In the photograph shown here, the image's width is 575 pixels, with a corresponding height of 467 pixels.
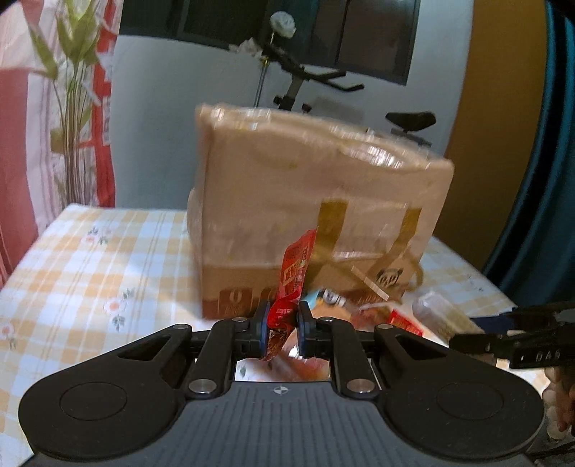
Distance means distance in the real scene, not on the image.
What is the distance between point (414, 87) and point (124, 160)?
58.41 inches

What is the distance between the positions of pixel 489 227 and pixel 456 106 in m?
0.753

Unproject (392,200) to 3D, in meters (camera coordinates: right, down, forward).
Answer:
(0.117, -0.045, 0.265)

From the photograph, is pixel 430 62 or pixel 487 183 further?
pixel 430 62

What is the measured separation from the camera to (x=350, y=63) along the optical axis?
1.360m

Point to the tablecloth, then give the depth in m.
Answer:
(90, 265), 0.318 m

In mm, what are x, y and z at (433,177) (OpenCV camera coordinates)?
(172, -74, 264)

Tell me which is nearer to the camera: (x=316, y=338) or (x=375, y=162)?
(x=316, y=338)

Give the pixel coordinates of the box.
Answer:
(320, 212)

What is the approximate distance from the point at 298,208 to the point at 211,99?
134.0cm

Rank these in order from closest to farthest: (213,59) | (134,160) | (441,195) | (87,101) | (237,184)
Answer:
(237,184)
(441,195)
(87,101)
(134,160)
(213,59)

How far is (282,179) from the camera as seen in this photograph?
0.218 m

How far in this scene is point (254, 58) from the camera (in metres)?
1.408

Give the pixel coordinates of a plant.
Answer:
(68, 108)

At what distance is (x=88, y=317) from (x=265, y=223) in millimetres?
237

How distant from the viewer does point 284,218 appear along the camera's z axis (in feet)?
0.786

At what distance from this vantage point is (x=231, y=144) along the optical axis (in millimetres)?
192

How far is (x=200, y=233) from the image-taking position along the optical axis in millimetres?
234

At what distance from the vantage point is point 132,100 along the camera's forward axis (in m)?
0.878

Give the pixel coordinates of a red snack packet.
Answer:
(294, 277)

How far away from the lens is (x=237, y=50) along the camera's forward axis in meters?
1.316
